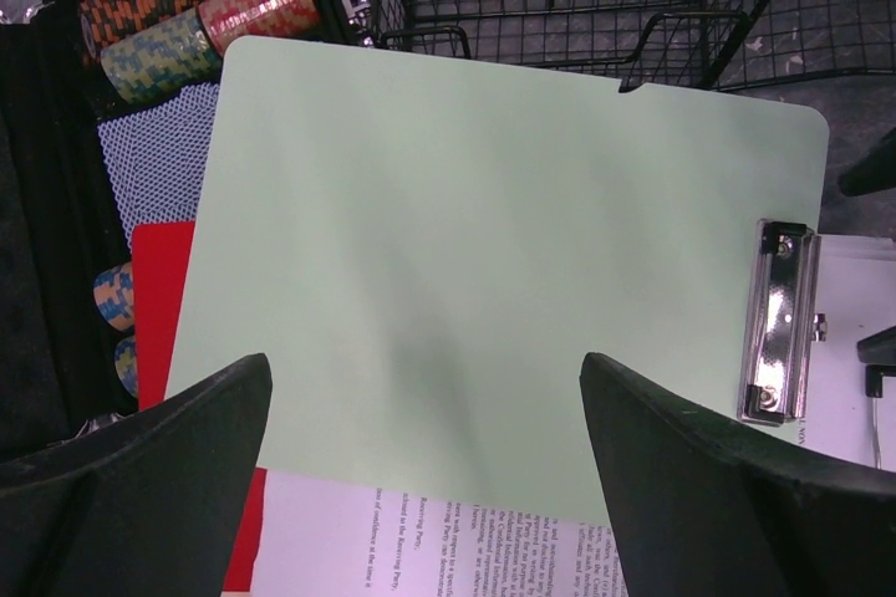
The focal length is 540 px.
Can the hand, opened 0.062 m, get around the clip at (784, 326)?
yes
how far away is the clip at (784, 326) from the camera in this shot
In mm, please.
257 mm
